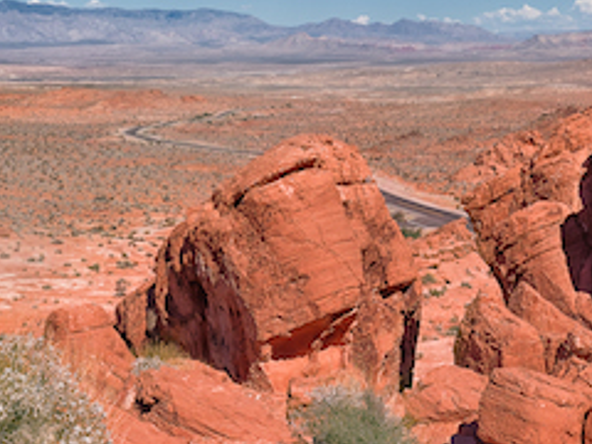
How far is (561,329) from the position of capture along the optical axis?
56.5ft

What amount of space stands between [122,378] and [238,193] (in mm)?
2830

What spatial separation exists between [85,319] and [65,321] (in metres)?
0.42

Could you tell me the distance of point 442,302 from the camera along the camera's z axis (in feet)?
91.8

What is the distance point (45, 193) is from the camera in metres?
49.5

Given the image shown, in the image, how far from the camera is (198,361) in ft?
54.6

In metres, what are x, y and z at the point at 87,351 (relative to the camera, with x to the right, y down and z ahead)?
(-2.71, 1.65, 16.27)

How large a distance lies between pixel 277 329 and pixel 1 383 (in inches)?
241

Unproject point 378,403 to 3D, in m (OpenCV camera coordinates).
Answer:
(0.76, 1.76, 12.87)

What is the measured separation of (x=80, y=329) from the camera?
17.6 m

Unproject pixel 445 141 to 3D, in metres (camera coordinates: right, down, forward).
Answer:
(8.75, -4.96, 78.49)

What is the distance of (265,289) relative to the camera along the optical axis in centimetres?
1544

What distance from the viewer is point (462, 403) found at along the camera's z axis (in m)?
15.5

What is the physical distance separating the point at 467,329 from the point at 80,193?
3401cm

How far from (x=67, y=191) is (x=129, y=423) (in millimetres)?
40265

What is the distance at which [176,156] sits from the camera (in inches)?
2668

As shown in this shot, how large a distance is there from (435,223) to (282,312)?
28865 millimetres

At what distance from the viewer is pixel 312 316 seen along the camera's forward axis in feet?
50.4
